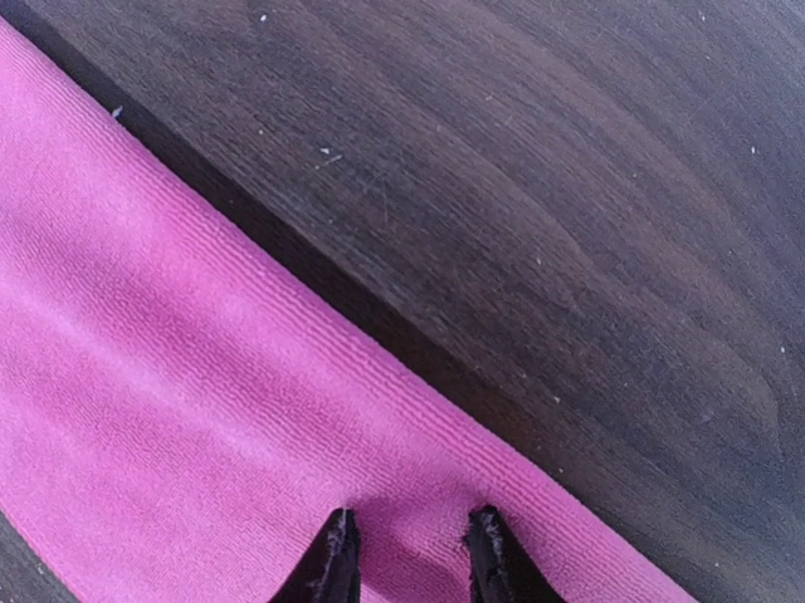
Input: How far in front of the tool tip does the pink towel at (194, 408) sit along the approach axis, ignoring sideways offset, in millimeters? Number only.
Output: 14
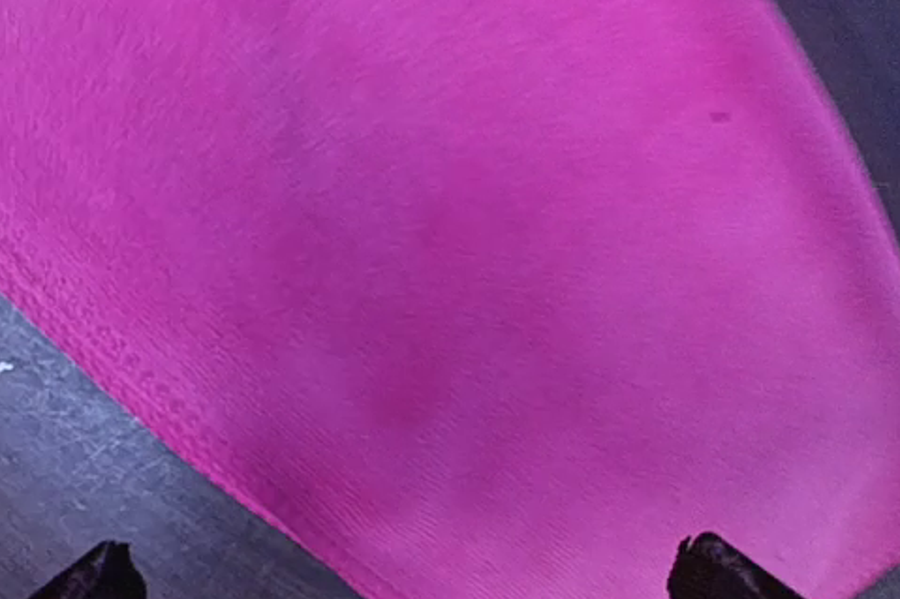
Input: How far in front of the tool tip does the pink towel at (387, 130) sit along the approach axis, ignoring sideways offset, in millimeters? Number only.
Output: 53
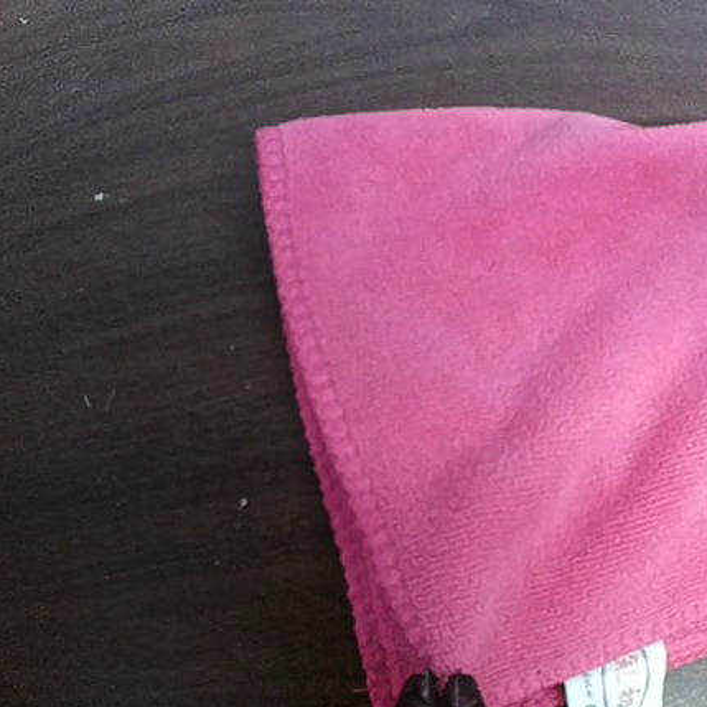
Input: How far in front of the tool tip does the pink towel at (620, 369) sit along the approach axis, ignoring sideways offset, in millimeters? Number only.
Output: 50
